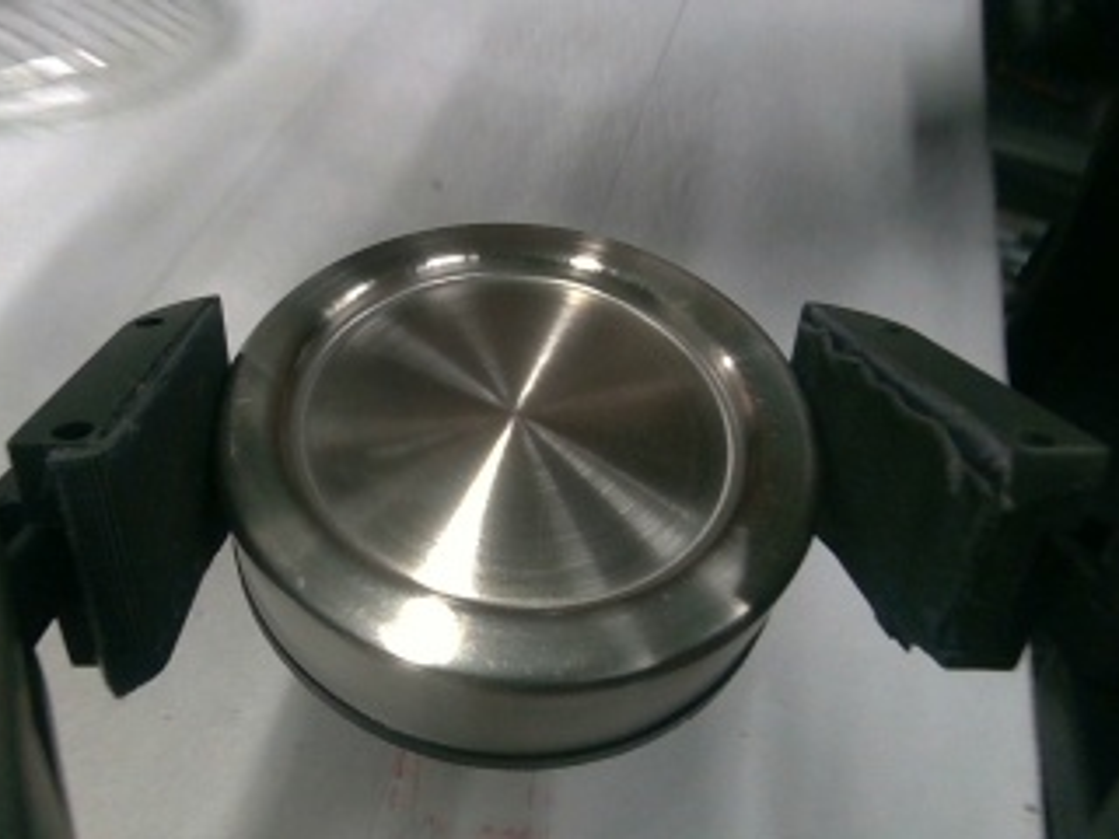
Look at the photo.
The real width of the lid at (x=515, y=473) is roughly 0.066 m.
